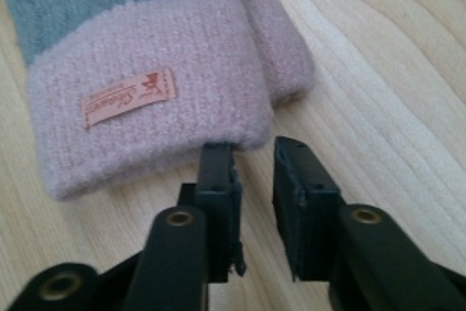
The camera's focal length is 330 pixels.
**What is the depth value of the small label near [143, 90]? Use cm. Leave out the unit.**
11

